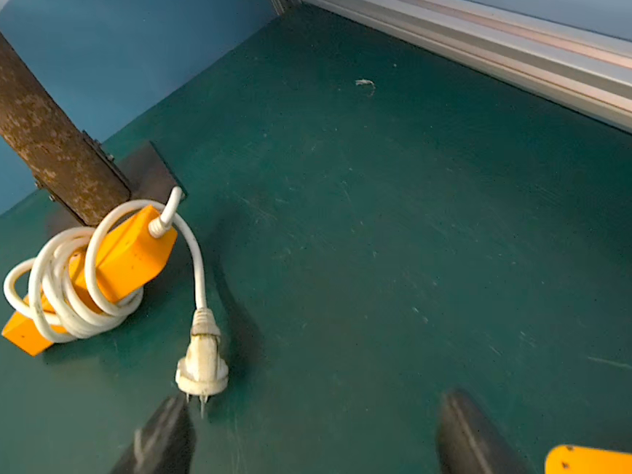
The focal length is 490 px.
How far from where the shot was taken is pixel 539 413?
0.881 feet

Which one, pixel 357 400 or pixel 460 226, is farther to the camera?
pixel 460 226

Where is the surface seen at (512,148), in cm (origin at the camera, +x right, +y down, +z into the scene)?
(15.2, -6.6, 37.9)

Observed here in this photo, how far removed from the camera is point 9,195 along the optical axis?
67.3 centimetres

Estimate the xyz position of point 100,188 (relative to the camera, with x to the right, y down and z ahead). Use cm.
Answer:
(-22.4, -4.9, 50.1)

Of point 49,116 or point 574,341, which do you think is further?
point 49,116

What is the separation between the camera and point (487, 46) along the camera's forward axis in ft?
1.148

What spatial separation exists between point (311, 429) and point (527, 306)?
145mm

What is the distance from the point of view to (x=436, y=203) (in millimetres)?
375

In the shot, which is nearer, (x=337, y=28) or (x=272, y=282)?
(x=272, y=282)

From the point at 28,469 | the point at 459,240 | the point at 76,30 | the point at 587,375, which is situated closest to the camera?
the point at 587,375

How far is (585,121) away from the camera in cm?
36.7

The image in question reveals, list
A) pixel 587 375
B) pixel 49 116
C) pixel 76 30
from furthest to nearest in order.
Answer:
1. pixel 76 30
2. pixel 49 116
3. pixel 587 375

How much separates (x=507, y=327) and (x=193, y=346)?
19.7 centimetres

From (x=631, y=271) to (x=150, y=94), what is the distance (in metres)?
0.628

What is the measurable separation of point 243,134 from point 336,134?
4.81 inches

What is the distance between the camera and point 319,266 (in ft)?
1.258

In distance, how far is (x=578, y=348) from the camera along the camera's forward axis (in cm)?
27.9

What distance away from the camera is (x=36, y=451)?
382 millimetres

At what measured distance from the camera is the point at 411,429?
0.288 metres

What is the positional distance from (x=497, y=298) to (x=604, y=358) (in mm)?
62

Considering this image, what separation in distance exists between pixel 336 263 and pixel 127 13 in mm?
485

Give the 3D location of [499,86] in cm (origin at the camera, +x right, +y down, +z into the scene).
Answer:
(16.4, -12.7, 42.7)
